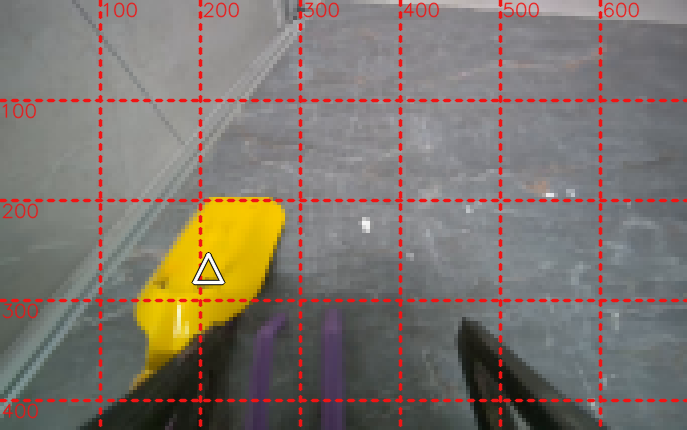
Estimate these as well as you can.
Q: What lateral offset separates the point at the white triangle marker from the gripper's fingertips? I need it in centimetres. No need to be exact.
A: I need to move sideways to line up with the point at the white triangle marker, and the move is 7 centimeters to the left.
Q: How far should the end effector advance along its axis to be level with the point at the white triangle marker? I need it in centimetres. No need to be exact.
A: The approach depth from the fingertips to the point at the white triangle marker is about 4 centimeters.
